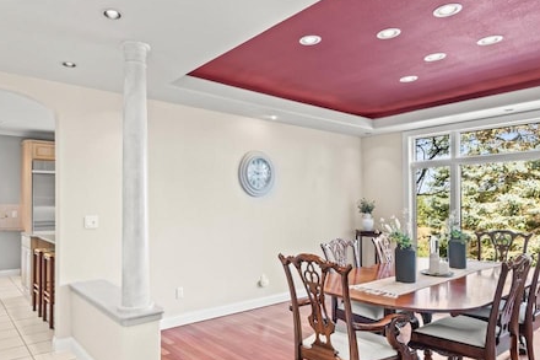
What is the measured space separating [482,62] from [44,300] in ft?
16.7

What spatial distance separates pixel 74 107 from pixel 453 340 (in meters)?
3.60

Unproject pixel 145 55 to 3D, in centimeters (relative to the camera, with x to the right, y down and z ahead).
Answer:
(-93, -92, 298)

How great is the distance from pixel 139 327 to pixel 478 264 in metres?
3.15

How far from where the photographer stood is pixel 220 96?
169 inches

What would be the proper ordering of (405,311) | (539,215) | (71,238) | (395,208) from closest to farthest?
(405,311) < (71,238) < (539,215) < (395,208)

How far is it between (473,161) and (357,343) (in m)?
3.98

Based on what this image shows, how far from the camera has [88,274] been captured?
367 centimetres

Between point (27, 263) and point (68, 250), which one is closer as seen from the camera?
point (68, 250)

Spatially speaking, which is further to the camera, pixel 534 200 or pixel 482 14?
pixel 534 200

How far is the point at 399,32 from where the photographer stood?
3187 mm

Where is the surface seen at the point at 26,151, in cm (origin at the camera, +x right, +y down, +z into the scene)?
(-432, -50, 688)

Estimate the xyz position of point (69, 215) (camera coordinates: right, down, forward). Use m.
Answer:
(-1.83, 0.33, 3.55)

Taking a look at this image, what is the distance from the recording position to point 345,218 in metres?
6.39

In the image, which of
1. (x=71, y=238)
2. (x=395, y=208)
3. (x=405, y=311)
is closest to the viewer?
(x=405, y=311)

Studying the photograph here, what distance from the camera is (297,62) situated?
3794 millimetres

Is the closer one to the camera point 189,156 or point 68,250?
point 68,250

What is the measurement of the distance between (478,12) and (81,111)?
3321 mm

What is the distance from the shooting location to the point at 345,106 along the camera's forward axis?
18.1ft

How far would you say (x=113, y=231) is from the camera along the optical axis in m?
3.85

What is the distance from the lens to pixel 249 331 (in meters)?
4.15

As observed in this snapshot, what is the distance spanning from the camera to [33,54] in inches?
116

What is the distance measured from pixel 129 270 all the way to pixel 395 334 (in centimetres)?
180
